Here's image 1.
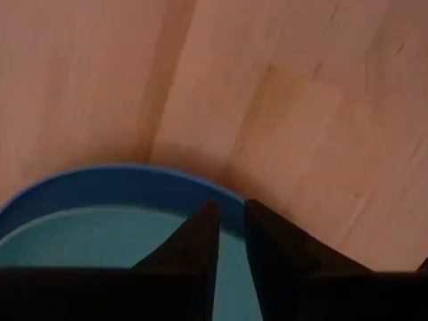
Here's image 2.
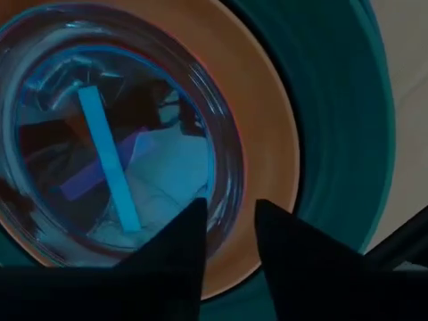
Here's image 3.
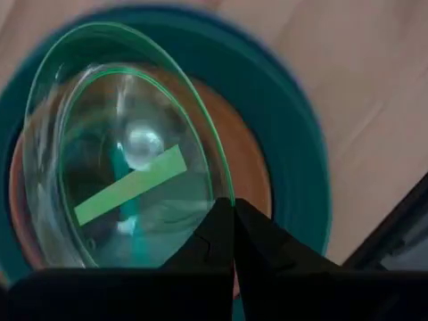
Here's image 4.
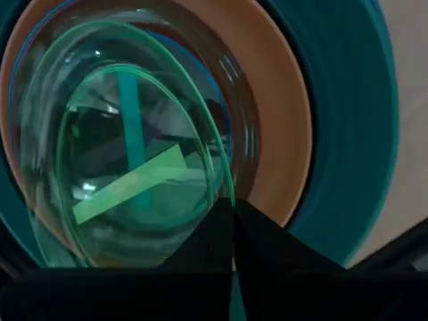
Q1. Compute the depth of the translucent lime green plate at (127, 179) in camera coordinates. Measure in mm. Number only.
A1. 168

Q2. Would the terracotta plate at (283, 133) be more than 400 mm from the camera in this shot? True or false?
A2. False.

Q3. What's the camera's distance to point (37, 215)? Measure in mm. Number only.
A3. 182

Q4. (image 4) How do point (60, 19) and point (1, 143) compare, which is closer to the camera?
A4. point (60, 19)

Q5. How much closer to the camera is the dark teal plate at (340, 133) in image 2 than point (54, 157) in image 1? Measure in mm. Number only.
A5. 57

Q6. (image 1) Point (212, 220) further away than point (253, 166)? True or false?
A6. False.

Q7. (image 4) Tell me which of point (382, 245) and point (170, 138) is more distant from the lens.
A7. point (382, 245)

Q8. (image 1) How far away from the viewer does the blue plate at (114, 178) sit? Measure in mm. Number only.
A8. 163

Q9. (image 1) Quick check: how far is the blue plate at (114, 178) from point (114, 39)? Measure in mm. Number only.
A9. 76

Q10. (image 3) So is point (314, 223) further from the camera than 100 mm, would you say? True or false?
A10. True.

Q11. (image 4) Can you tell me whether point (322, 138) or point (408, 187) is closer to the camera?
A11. point (322, 138)

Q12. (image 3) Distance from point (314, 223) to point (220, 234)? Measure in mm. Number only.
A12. 130

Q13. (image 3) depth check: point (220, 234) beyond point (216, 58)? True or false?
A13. False.

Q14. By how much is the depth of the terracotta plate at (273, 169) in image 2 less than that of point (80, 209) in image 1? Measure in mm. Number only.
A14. 35

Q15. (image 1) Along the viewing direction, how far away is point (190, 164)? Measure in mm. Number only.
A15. 177

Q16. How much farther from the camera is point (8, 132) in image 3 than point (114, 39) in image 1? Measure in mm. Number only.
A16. 45

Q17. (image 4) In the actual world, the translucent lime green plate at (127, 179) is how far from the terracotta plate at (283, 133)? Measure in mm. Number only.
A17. 91

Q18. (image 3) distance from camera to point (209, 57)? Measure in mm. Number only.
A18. 188

